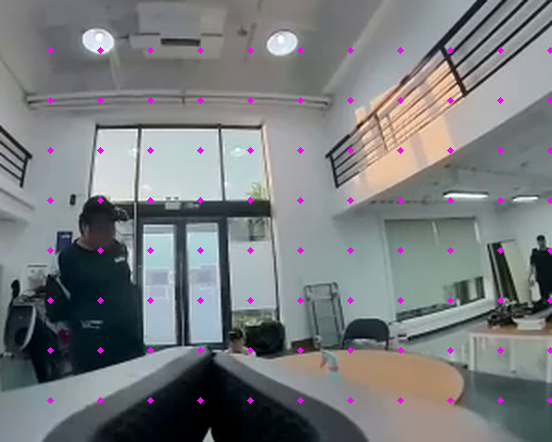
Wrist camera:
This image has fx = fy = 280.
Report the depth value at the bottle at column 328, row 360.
Depth: 3.1 ft.

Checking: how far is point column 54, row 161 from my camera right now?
The camera is 13.0 ft from point column 54, row 161.

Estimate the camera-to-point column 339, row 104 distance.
17.2 ft, roughly.

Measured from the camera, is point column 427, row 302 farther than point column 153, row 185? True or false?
true

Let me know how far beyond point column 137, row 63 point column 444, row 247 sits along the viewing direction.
Close to 5.2 ft.

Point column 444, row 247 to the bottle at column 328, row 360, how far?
Best guess: 21.3 ft.

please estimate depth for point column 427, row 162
Somewhere near 10.4 ft.

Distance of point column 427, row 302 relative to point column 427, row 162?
Close to 12.8 ft.

